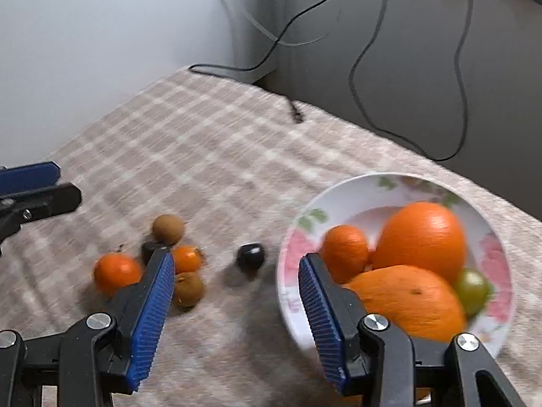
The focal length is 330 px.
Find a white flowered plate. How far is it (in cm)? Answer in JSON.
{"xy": [362, 202], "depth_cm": 24.4}
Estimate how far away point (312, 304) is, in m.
0.10
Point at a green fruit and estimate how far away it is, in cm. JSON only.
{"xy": [470, 287], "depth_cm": 16.4}
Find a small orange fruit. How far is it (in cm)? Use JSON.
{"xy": [115, 271], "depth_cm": 22.0}
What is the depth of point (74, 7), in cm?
35.0
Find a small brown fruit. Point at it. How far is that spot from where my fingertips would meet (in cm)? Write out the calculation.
Where the fingertips would meet: pixel (236, 267), depth ≈ 12.9 cm
Small brown fruit: pixel (168, 228), depth ≈ 26.2 cm
Ahead = object depth − fingertip depth = 26.2 − 12.9 = 13.3 cm
Right of the fingertips ≈ -5.5 cm
Down from the fingertips ≈ 0.5 cm
Total distance = √(ahead² + right² + down²) = √(13.3² + (-5.5)² + 0.5²) = 14.4 cm
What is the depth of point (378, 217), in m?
0.24
